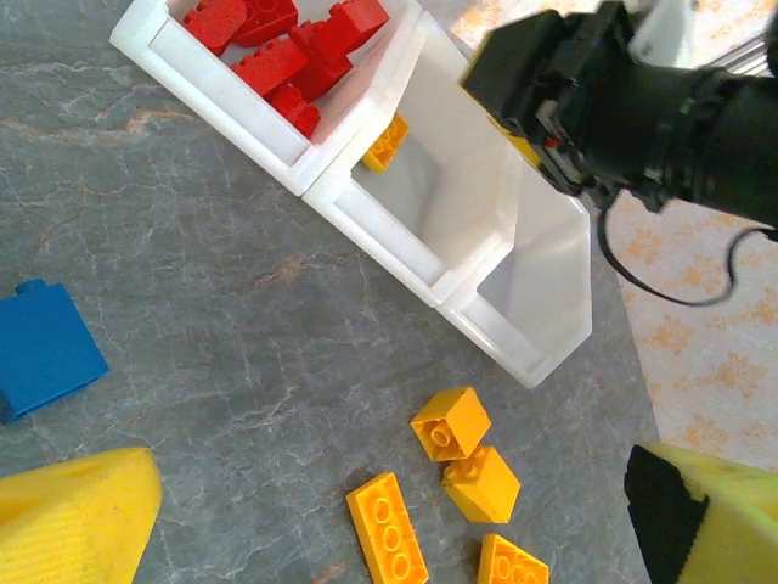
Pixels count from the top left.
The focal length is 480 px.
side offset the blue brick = left 4.8 in
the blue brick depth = 6.7 in
